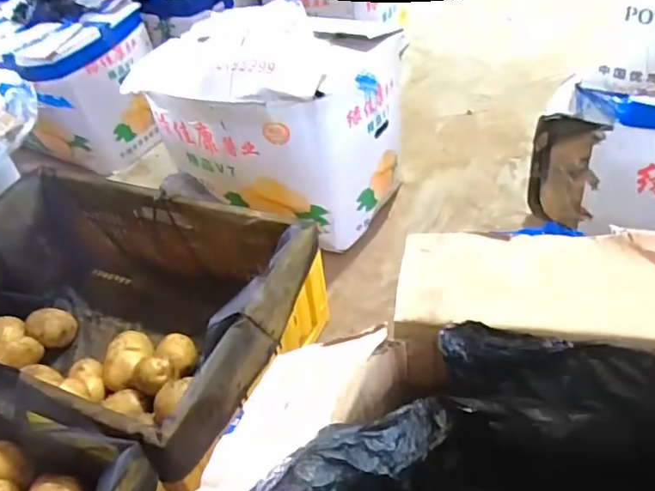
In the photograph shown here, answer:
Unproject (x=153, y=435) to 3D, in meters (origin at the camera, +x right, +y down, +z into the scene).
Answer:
(-0.189, 0.207, 0.590)

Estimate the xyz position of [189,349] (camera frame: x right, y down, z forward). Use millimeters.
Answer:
(-222, 168, 876)

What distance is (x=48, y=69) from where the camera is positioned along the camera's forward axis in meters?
1.193

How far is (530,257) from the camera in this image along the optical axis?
21.83 inches

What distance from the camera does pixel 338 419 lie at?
444 mm

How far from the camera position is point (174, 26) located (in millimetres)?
1415

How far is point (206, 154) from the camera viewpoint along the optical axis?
101.6 cm

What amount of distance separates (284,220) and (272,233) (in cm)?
2.8

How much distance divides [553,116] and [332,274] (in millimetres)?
459

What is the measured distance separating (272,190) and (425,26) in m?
1.135

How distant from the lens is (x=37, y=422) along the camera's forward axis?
60.4 cm

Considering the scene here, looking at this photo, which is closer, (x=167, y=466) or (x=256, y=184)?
(x=167, y=466)

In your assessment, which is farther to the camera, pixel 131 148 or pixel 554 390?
pixel 131 148

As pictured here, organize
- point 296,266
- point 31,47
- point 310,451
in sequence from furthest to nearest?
point 31,47 → point 296,266 → point 310,451

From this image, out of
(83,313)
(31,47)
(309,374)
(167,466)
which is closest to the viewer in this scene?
(309,374)

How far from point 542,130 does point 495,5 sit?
3.316 feet

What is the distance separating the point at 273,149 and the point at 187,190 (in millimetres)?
163

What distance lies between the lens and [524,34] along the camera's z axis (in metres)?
1.625

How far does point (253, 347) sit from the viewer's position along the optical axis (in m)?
0.708

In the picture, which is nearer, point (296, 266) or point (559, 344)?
point (559, 344)

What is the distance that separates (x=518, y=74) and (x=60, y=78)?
1.148 meters

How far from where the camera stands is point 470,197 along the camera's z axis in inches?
46.22

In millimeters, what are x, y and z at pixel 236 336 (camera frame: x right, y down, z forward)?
(-112, 113, 676)
